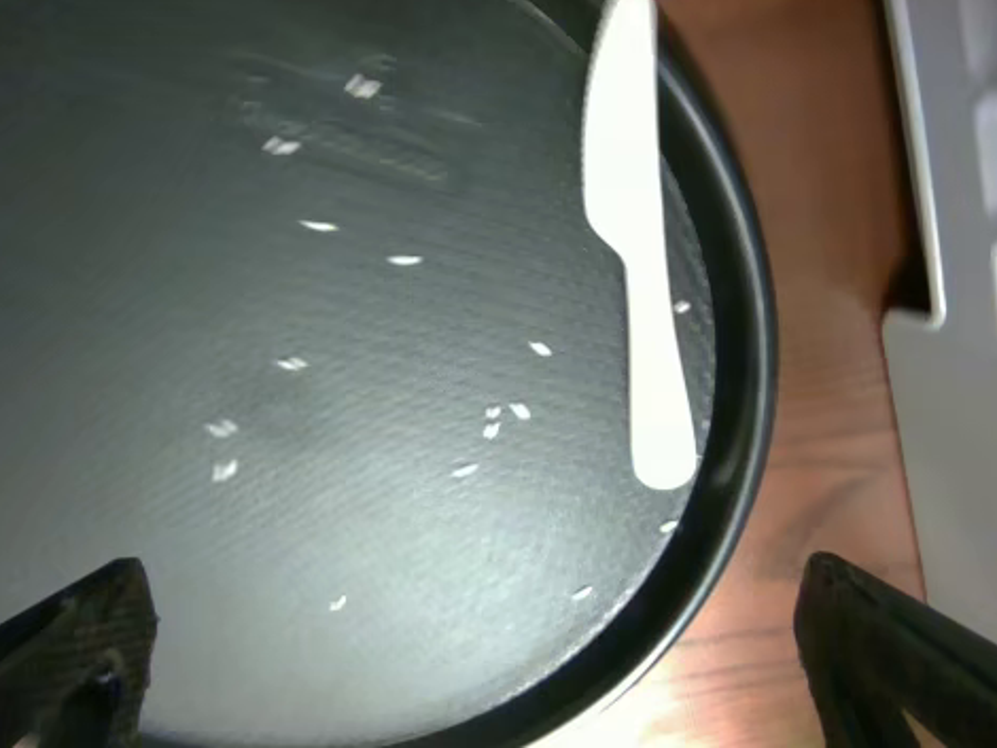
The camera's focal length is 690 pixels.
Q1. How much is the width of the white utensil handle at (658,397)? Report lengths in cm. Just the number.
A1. 1.9

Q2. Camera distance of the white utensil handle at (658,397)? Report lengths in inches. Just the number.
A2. 10.0

